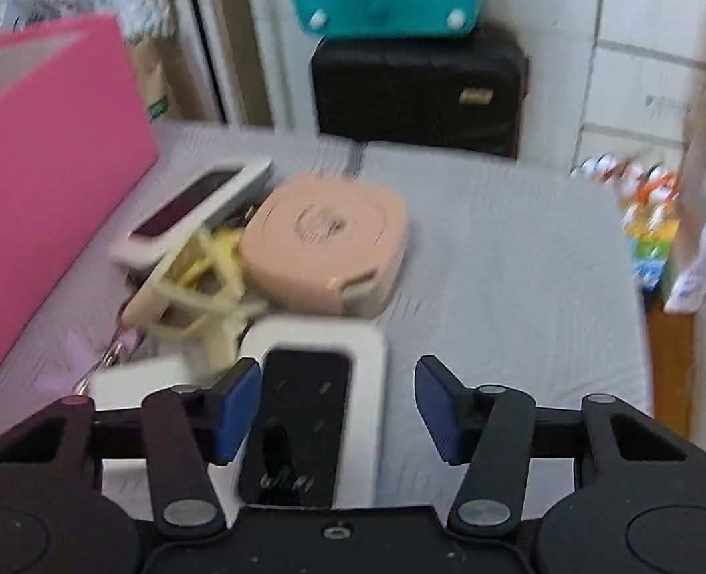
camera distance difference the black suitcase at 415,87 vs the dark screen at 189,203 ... 48.6 centimetres.
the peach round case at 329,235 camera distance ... 21.9 centimetres.
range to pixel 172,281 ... 18.3 centimetres.
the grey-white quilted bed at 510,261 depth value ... 23.6 centimetres.
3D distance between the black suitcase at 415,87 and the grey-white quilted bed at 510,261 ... 58.7 centimetres.
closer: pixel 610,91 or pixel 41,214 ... Pixel 41,214.
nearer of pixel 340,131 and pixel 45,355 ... Pixel 45,355.
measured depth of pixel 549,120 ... 94.0 centimetres.
